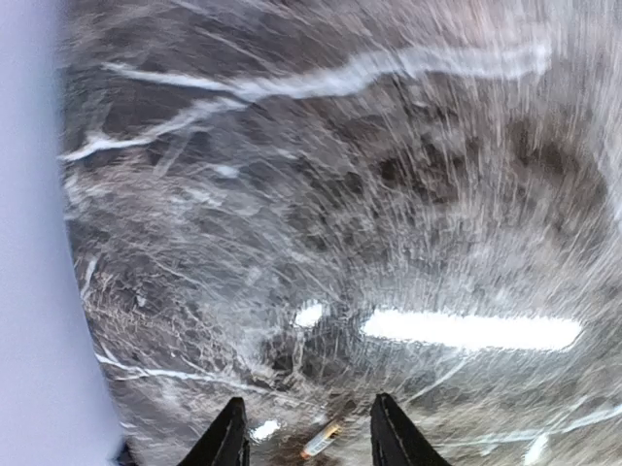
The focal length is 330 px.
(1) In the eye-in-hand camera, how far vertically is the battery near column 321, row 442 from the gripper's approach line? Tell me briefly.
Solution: Should be 128 mm down.
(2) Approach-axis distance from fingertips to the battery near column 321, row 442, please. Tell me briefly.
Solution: 63 mm along the approach axis.
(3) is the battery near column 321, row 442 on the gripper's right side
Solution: yes
